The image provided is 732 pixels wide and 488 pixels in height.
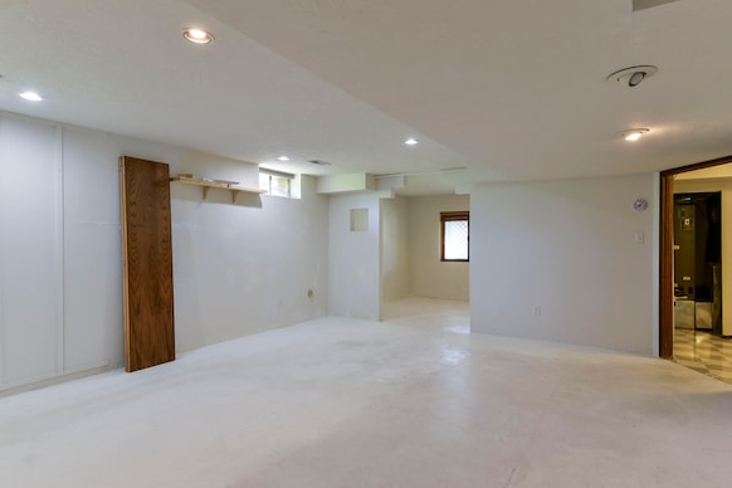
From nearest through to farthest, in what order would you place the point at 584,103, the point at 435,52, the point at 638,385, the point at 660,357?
the point at 435,52, the point at 584,103, the point at 638,385, the point at 660,357

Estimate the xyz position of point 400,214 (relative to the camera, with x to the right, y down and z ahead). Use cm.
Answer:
(79, -67, 893)

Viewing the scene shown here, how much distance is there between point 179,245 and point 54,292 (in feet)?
4.00

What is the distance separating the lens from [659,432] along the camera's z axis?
8.46 feet

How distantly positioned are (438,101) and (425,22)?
2.62ft

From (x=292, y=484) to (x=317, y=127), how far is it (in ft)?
8.89

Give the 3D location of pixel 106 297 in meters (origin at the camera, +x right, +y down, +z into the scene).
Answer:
(-2.52, 0.52, 3.97)

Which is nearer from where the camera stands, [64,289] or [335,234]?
[64,289]

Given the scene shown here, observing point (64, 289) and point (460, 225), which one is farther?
point (460, 225)

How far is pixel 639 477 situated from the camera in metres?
2.10

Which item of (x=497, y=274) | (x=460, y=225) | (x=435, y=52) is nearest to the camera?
(x=435, y=52)

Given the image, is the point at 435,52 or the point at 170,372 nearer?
the point at 435,52

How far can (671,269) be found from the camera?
4214mm

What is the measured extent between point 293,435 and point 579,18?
2.67m

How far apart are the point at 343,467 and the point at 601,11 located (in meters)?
2.39

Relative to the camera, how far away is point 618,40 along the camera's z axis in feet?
4.56

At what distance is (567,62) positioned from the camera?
5.17 ft

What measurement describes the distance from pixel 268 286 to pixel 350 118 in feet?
10.5

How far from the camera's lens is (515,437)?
8.35 ft

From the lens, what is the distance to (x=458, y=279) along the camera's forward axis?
8572mm

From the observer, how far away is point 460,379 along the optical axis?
3620mm

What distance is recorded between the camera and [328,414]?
2924 millimetres

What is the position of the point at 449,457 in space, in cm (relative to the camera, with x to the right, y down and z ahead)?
(49, 124, 232)
